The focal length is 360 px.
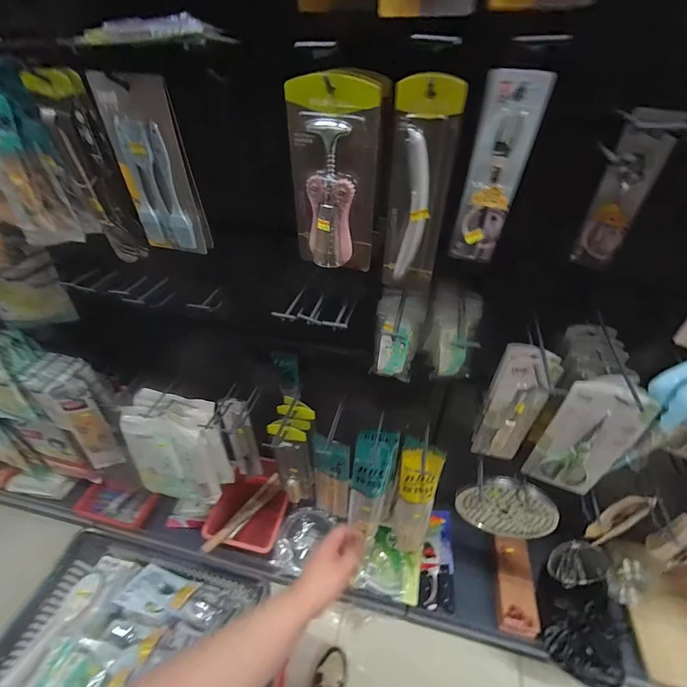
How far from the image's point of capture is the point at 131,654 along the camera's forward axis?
2.120ft

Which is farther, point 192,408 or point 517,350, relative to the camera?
point 192,408

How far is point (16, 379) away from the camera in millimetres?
914

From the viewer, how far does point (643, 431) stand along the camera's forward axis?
1.913 feet

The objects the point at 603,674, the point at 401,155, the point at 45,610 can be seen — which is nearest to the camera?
the point at 401,155

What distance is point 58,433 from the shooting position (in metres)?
1.149

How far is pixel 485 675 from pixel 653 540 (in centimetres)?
74.4

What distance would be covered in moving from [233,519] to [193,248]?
3.402ft

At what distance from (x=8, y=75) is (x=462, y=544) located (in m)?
1.868

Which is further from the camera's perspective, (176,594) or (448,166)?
(176,594)

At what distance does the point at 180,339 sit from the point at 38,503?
996 mm

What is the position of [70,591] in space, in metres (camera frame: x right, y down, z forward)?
(-0.562, 0.510, 0.746)

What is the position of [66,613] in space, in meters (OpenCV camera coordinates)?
(-0.554, 0.539, 0.724)

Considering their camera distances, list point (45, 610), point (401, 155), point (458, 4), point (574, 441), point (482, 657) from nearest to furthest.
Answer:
point (458, 4) < point (401, 155) < point (574, 441) < point (45, 610) < point (482, 657)

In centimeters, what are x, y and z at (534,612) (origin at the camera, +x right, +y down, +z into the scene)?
(57.9, 81.5, 109.9)

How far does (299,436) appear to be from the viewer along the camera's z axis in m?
0.828

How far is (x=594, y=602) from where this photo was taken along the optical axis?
3.601 feet

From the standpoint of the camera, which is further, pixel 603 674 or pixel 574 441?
pixel 603 674

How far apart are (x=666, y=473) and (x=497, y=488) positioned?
394mm

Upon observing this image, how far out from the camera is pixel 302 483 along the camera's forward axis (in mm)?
971

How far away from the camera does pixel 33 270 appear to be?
79.1 cm

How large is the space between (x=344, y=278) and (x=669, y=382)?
1.803ft

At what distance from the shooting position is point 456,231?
474mm
